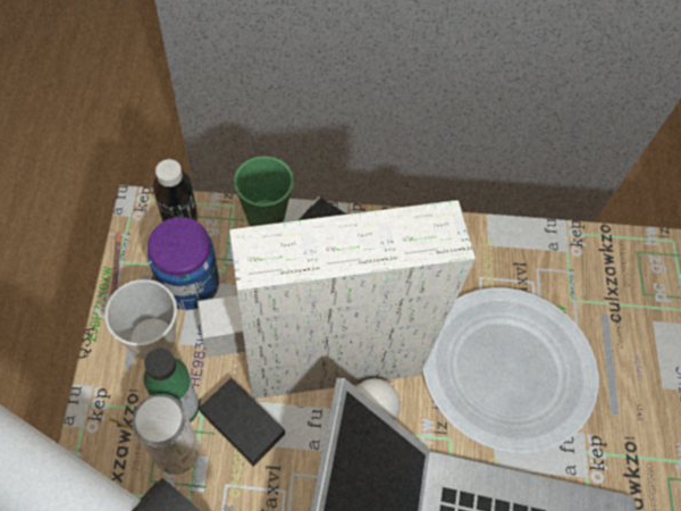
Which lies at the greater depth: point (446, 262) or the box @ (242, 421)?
box @ (242, 421)
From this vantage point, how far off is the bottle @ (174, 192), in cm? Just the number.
89.4
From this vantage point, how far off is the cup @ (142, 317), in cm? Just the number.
89.4
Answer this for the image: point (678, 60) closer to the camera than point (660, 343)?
No.
